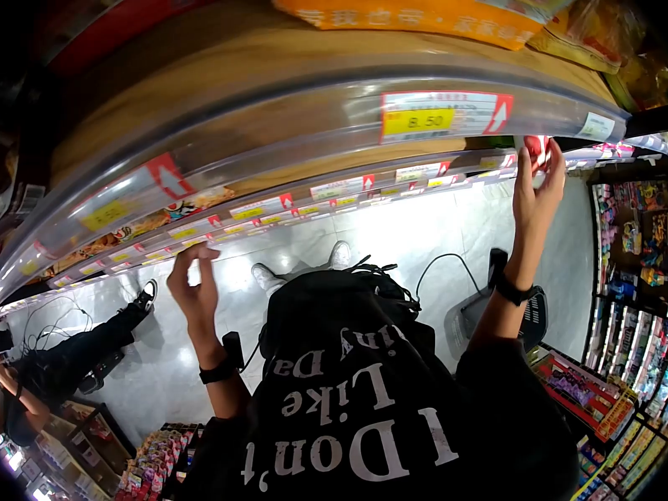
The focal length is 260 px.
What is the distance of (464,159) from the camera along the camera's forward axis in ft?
1.203

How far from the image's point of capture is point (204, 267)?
0.321m

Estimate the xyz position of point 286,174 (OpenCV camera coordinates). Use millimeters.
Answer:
(-65, -105, 340)

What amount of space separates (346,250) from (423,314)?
66.0cm

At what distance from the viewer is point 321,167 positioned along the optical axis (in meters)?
0.345

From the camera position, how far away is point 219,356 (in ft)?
1.210

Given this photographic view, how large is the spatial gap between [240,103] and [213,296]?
0.309 metres

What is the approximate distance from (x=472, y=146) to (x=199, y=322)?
1.695 ft

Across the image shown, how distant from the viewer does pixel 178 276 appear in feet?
1.006

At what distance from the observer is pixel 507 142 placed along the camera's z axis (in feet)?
1.035

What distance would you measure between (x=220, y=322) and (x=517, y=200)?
1676 millimetres

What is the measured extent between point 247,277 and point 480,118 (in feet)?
4.913

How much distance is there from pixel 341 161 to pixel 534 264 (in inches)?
12.84

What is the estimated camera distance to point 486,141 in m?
0.352

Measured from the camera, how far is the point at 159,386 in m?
1.506

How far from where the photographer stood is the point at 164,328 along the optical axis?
140.6 centimetres

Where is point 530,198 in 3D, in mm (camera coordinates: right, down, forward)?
(264, -71, 264)

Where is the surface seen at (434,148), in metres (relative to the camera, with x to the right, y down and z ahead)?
(0.158, -0.161, 0.360)
